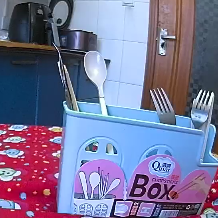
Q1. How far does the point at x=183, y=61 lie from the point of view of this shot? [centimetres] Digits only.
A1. 153.7

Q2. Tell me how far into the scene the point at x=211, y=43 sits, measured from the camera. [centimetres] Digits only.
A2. 146.9

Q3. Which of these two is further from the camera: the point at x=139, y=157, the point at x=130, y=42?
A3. point at x=130, y=42

